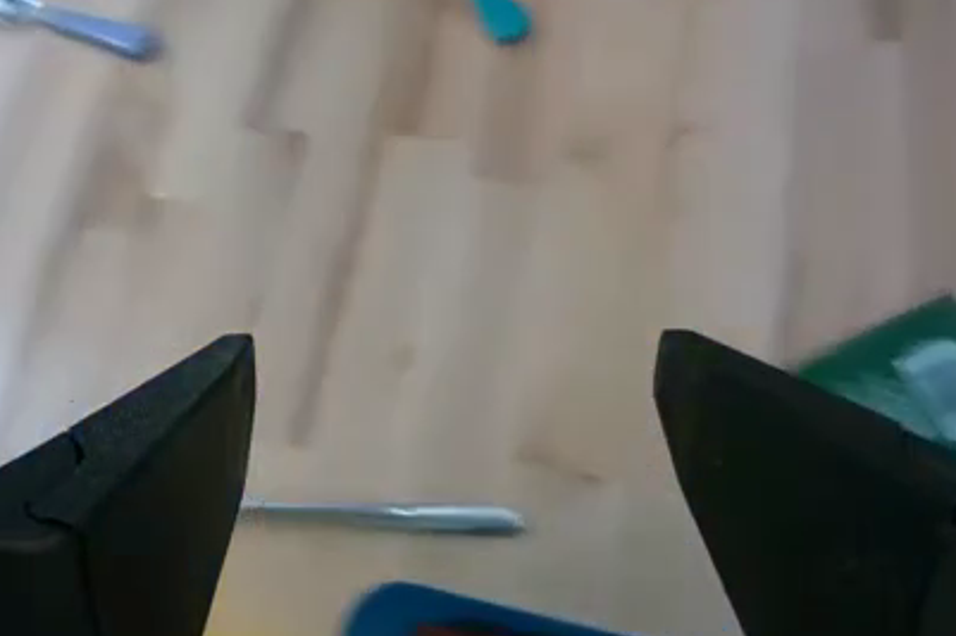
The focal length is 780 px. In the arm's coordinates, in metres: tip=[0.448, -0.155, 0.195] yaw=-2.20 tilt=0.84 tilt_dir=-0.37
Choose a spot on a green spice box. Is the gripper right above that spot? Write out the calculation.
Green spice box: at (938, 387)
Where the gripper would land: (569, 512)
Offset right in the picture ≈ 0.121 m
Offset up in the picture ≈ 0.031 m
Picture right, in the arm's axes = (cos(yaw), sin(yaw)) = (cos(-2.20), sin(-2.20)) = (-0.589, -0.808)
Picture up, in the arm's axes = (-sin(yaw), cos(yaw)) = (0.808, -0.589)
Move = offset right × picture right + offset up × picture up = 0.121 × (-0.589, -0.808) + 0.031 × (0.808, -0.589) = (-0.046, -0.116) m
New position = tip + move = (0.448, -0.155) + (-0.046, -0.116) = (0.402, -0.271) m
Length of the move = √((-0.046)² + (-0.116)²) = 0.125 m
Lined up (within 0.02 m)? 0.125 ≥ 0.02, so no
